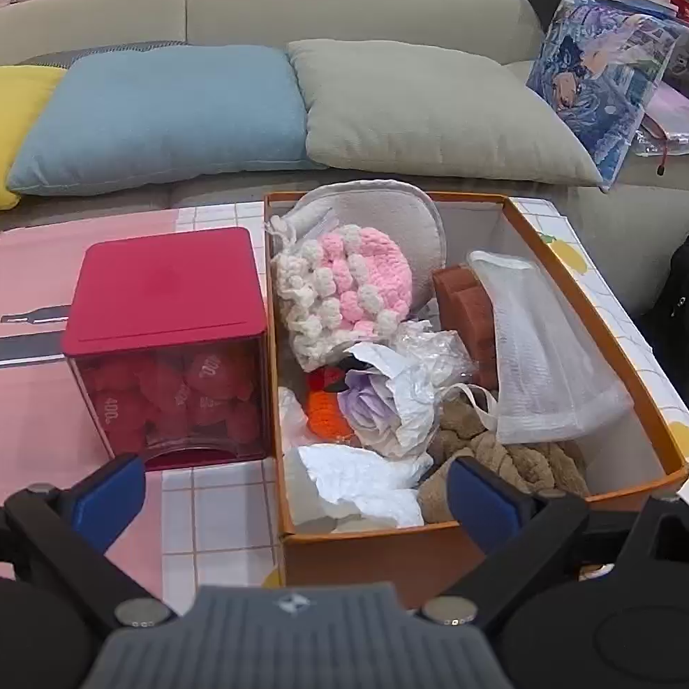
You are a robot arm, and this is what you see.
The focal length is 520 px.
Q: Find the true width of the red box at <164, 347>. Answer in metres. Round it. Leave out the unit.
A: 0.12
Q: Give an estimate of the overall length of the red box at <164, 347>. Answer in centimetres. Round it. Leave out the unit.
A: 16
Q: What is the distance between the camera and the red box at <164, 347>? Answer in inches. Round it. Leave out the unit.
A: 11
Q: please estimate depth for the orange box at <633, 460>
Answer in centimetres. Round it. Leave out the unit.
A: 26
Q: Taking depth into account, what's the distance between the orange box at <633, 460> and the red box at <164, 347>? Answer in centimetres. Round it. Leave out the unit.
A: 28
